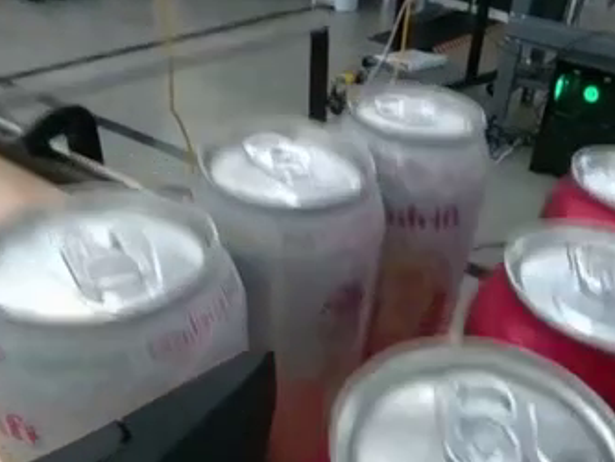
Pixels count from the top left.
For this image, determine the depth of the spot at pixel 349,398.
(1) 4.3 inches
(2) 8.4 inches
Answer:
(1)
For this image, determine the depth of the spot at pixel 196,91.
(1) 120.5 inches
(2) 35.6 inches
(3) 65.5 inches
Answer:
(1)
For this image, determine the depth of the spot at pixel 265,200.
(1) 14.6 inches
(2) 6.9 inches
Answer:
(2)
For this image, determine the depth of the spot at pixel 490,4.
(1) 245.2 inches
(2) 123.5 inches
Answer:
(2)
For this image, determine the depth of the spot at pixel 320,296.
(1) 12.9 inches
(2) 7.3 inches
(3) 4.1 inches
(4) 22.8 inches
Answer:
(2)
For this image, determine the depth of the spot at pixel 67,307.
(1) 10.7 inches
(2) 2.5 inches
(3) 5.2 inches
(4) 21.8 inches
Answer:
(3)
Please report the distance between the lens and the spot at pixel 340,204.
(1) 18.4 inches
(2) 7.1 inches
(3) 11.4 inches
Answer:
(2)
